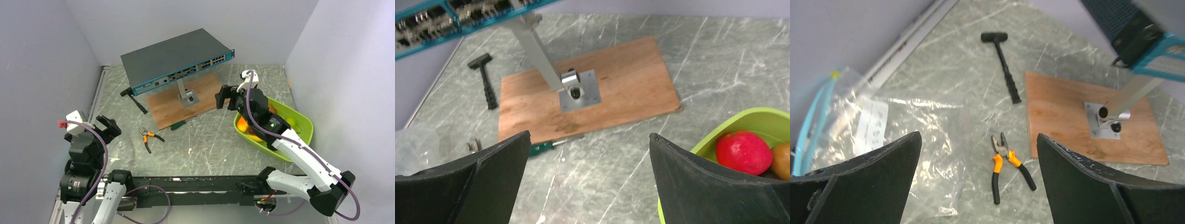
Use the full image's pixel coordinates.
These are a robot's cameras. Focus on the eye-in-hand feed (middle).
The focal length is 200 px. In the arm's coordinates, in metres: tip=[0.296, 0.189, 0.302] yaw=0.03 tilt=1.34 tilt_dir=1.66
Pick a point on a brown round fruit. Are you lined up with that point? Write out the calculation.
Brown round fruit: at (781, 161)
Where the gripper would land if lowered straight down: (629, 183)
Offset right in the picture ≈ 0.248 m
Offset up in the picture ≈ 0.022 m
Picture right, in the arm's axes = (cos(yaw), sin(yaw)) = (cos(0.03), sin(0.03)) = (1.000, 0.030)
Picture up, in the arm's axes = (-sin(yaw), cos(yaw)) = (-0.030, 1.000)
Move = offset right × picture right + offset up × picture up = 0.248 × (1.000, 0.030) + 0.022 × (-0.030, 1.000) = (0.247, 0.029) m
Goal = tip + move = (0.296, 0.189) + (0.247, 0.029) = (0.543, 0.218) m
Distance to move = √(0.247² + 0.029²) = 0.249 m
Lined up (within 0.02 m)? 0.249 ≥ 0.02, so no
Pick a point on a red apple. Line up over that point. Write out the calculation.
Red apple: at (742, 151)
Where the gripper would land if lowered straight down: (629, 183)
Offset right in the picture ≈ 0.191 m
Offset up in the picture ≈ 0.036 m
Picture right, in the arm's axes = (cos(yaw), sin(yaw)) = (cos(0.03), sin(0.03)) = (1.000, 0.030)
Picture up, in the arm's axes = (-sin(yaw), cos(yaw)) = (-0.030, 1.000)
Move = offset right × picture right + offset up × picture up = 0.191 × (1.000, 0.030) + 0.036 × (-0.030, 1.000) = (0.190, 0.042) m
Goal = tip + move = (0.296, 0.189) + (0.190, 0.042) = (0.486, 0.231) m
Distance to move = √(0.190² + 0.042²) = 0.195 m
Lined up before the move (within 0.02 m)? 0.195 ≥ 0.02, so no
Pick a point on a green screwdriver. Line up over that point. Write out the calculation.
Green screwdriver: at (541, 147)
Where the gripper would land if lowered straight down: (629, 183)
Offset right in the picture ≈ -0.191 m
Offset up in the picture ≈ 0.081 m
Picture right, in the arm's axes = (cos(yaw), sin(yaw)) = (cos(0.03), sin(0.03)) = (1.000, 0.030)
Picture up, in the arm's axes = (-sin(yaw), cos(yaw)) = (-0.030, 1.000)
Move = offset right × picture right + offset up × picture up = -0.191 × (1.000, 0.030) + 0.081 × (-0.030, 1.000) = (-0.193, 0.075) m
Goal = tip + move = (0.296, 0.189) + (-0.193, 0.075) = (0.103, 0.264) m
Distance to move = √((-0.193)² + 0.075²) = 0.207 m
Lined up before the move (within 0.02 m)? 0.207 ≥ 0.02, so no
